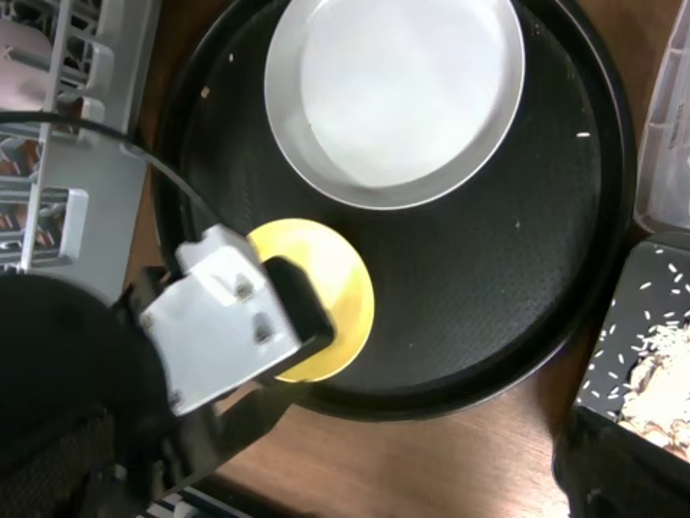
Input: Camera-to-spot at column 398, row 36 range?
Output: 35.0 cm
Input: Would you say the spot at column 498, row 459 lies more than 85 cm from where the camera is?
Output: no
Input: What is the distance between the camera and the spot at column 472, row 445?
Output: 36.9 cm
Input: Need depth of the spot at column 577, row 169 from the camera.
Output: 32.8 cm
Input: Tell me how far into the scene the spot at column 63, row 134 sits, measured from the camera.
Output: 33.1 cm
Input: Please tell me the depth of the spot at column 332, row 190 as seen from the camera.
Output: 36.6 cm
